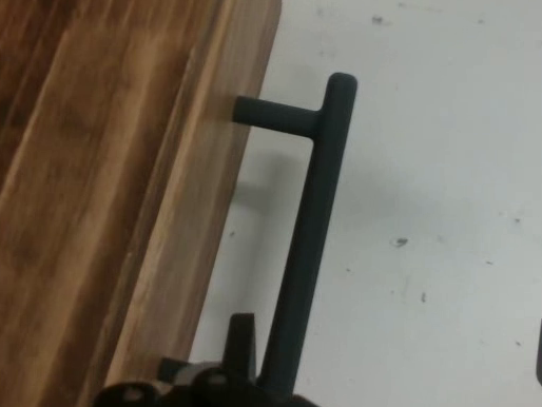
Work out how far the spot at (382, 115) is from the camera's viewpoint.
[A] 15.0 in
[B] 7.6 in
A
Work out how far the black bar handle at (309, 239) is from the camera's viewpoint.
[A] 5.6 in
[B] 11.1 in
B
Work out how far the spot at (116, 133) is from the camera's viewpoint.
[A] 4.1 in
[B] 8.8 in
B
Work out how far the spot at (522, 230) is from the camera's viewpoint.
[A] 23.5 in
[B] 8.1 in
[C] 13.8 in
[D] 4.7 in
C
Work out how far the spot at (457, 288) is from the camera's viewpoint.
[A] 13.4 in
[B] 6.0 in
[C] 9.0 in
A
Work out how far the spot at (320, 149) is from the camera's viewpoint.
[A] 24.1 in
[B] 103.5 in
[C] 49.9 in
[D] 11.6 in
D
